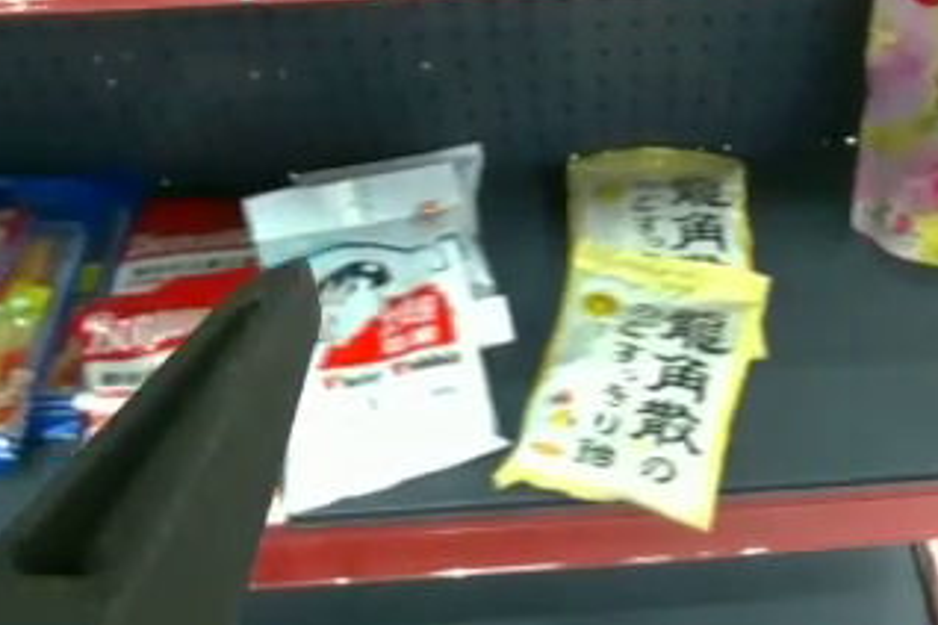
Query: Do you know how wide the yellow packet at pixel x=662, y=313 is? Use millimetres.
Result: It measures about 123 mm.
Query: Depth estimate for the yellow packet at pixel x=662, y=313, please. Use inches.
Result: Close to 25.7 in.
